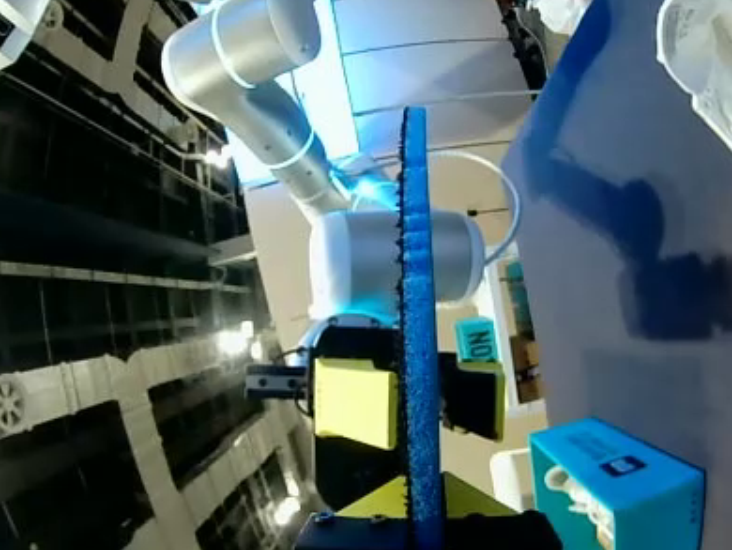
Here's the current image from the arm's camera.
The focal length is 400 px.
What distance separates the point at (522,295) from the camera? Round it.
76 inches
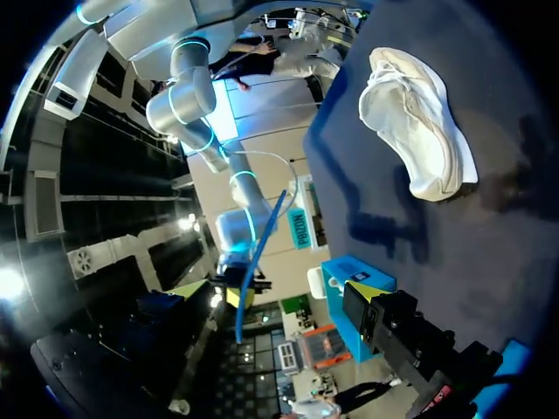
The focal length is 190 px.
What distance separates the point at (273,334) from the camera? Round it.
212 inches
